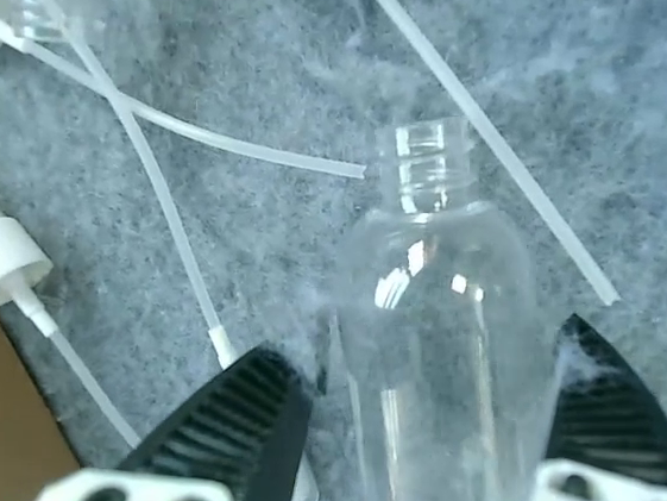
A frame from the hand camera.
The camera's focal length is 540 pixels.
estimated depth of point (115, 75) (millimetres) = 143
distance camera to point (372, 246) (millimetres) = 130
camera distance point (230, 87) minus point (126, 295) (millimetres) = -26
